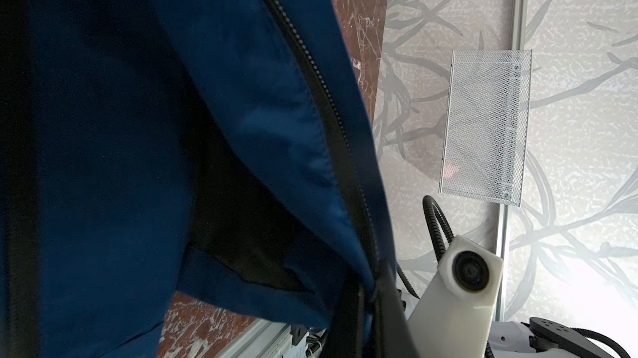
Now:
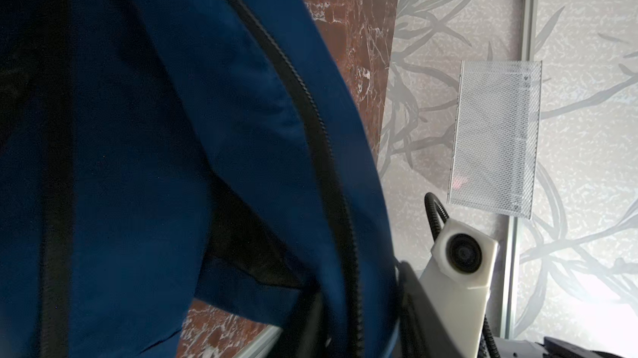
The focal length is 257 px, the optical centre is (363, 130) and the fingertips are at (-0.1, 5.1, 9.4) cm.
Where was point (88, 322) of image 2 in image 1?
[58, 318]
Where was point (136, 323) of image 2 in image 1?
[112, 317]
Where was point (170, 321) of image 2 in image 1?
[150, 315]
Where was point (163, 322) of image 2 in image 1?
[142, 315]
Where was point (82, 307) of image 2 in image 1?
[53, 302]
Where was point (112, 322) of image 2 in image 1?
[85, 317]
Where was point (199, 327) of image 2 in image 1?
[187, 319]
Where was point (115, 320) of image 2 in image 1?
[88, 315]
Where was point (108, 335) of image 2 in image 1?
[82, 330]
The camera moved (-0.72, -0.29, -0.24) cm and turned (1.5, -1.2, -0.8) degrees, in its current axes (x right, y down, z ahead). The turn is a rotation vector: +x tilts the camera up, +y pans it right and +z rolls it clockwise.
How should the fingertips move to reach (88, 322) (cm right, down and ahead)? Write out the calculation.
Same point in image 1: (58, 318)
Lens distortion: small
Without the rotation = (58, 318) rotated by (-1.5, 1.2, 0.8) degrees = (62, 319)
Disparity in x = 62 - 88 = -26 px
Pixels from centre = 62 - 363 = -301 px
Depth = (focal length × move right - pixels from centre × move ahead) / disparity = (257 × (-0.72) - (-301) × (-0.24)) / (-26) = (-185.04 - 72.24) / (-26) = -257.28 / (-26) = 9.9 cm
Right of the camera ≈ -10.6 cm
Down from the camera ≈ 7.0 cm
Offset = (right, down, depth) - fingertips = (-10.6, 7.0, 9.9) - (-0.1, 5.1, 9.4) = (-10.5, 1.9, 0.5) cm
Between the fingers? no
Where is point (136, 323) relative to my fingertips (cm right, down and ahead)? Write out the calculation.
Same point in image 1: (112, 317)
Lens distortion: small
Without the rotation = (112, 317) rotated by (-1.5, 1.2, 0.8) degrees = (115, 320)
Disparity in x = 115 - 136 = -21 px
Pixels from centre = 115 - 363 = -248 px
Depth = (focal length × move right - pixels from centre × move ahead) / disparity = (257 × (-0.72) - (-248) × (-0.24)) / (-21) = (-185.04 - 59.52) / (-21) = -244.56 / (-21) = 11.6 cm
Right of the camera ≈ -10.3 cm
Down from the camera ≈ 8.2 cm
Offset = (right, down, depth) - fingertips = (-10.3, 8.2, 11.6) - (-0.1, 5.1, 9.4) = (-10.2, 3.1, 2.2) cm
Between the fingers? no
